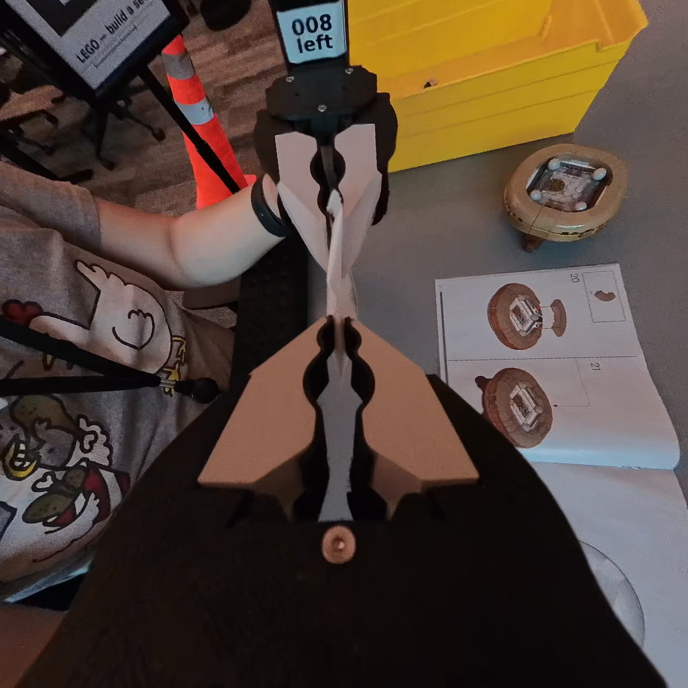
Of the spot at pixel (635,40) and the spot at pixel (201,141), which has the smaller depth? the spot at pixel (635,40)
From this vantage point, how far off is the spot at pixel (340,436)? about 313 millimeters
Has the spot at pixel (22,566) got more than 100 millimeters of space between it and the camera? Return a boolean. true
